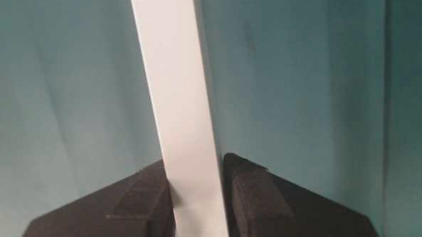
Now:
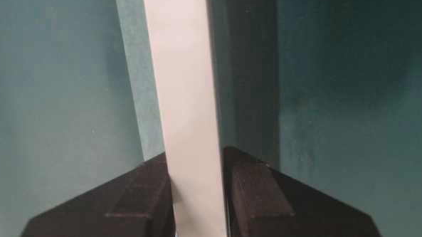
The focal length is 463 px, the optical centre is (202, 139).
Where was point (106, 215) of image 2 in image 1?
on the gripper
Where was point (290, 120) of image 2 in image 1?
[235, 34]
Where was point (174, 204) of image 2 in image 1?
moved
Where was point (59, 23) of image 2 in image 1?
hidden
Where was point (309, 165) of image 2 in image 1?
[245, 54]
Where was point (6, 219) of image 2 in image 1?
[121, 89]
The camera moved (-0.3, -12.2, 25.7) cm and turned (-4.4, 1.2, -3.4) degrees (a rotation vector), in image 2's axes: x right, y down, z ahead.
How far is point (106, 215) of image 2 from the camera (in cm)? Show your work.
In image 1: it moves with the camera, so can't triangulate
Depth by eye ≈ 9.0 cm
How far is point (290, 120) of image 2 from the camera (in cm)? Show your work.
In image 1: (235, 34)
Lens distortion: small
Corrected for the turn = (235, 34) rotated by (4.4, -1.2, 3.4) degrees = (233, -2)
Parallax in y = -2 - 120 = -122 px
Pixels from centre = -2 - 139 = -141 px
Depth = (focal length × move down - pixels from centre × move ahead) / parallax = (463 × (-12.2) - (-141) × 25.7) / (-122) = (-5648.6 - (-3623.7)) / (-122) = -2024.9 / (-122) = 16.6 cm
